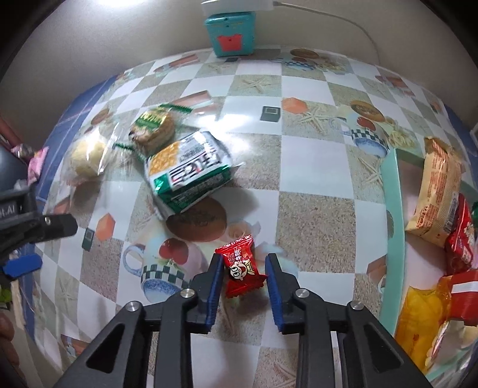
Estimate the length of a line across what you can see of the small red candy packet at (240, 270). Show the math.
Real size ~ 3.5 cm
Edges: (230, 242), (248, 292)
Size in pixels = sqrt((248 - 230)**2 + (292 - 242)**2) = 53 px
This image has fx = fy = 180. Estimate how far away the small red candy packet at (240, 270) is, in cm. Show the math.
Depth = focal length * real size / size in pixels = 180 * 3.5 / 53 = 11.9 cm
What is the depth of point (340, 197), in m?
0.137
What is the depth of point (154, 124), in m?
0.158
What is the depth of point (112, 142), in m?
0.174
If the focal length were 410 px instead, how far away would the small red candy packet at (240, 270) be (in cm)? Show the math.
Depth = focal length * real size / size in pixels = 410 * 3.5 / 53 = 27.1 cm
